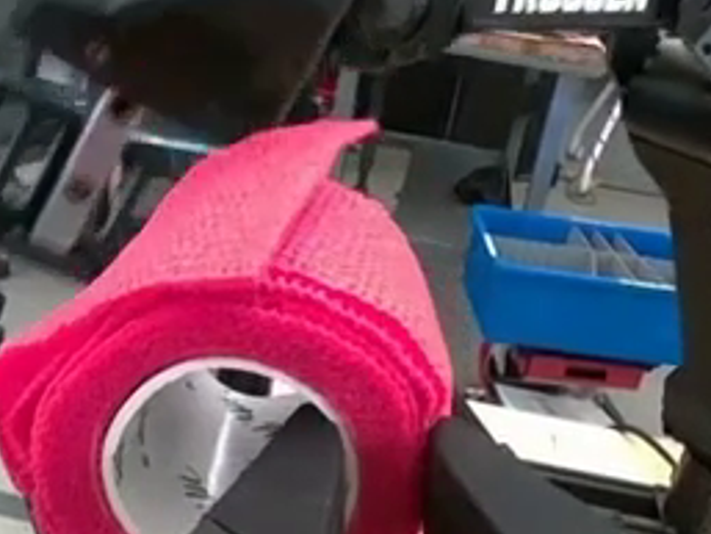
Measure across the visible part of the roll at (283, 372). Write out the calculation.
True size ≈ 5.3 cm
Edges: (6, 463), (434, 323)
Size in the image = √((434 − 6)² + (463 − 323)²) = 450 px
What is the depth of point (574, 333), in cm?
202.3
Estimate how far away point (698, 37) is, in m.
0.426
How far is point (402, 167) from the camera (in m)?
3.287
